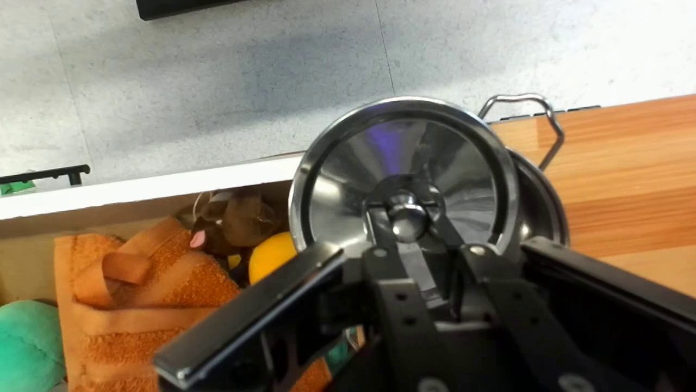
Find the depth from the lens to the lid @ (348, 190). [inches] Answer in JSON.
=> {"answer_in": 6.8}
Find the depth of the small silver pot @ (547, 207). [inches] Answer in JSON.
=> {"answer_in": 7.0}
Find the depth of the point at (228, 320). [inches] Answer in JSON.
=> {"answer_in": 3.6}
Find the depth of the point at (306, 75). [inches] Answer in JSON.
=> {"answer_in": 33.0}
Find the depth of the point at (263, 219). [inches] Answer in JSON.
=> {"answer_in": 10.8}
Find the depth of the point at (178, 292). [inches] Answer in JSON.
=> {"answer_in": 9.9}
